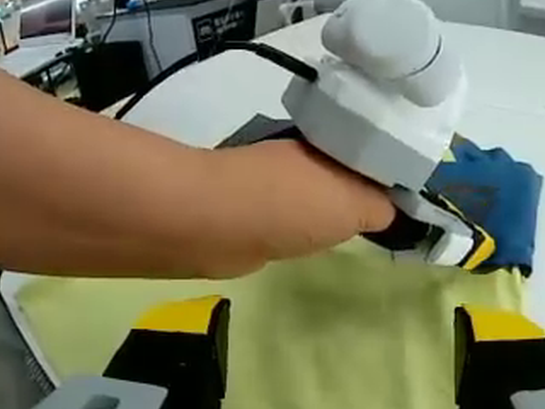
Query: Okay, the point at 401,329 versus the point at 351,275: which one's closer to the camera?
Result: the point at 401,329
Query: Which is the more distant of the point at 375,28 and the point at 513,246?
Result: the point at 513,246
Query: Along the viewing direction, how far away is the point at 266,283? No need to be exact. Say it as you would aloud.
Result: twenty-eight centimetres
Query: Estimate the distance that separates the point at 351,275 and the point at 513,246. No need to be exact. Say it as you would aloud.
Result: thirteen centimetres
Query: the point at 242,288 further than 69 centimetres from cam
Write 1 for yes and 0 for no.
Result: 0
